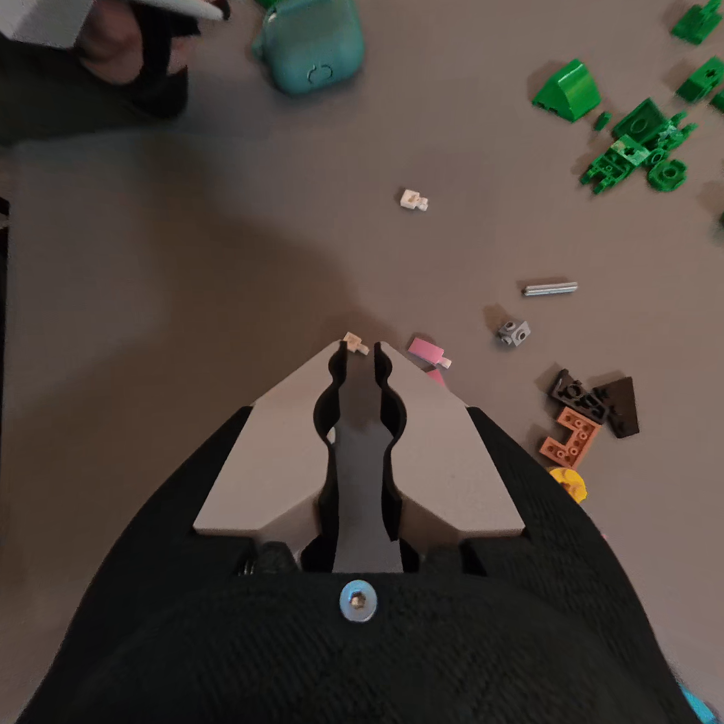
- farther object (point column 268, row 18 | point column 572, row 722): point column 268, row 18
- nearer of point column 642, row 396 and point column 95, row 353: point column 642, row 396
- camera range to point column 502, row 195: 17.7 centimetres
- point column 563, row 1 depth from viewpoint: 19.4 centimetres
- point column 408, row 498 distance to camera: 6.9 centimetres
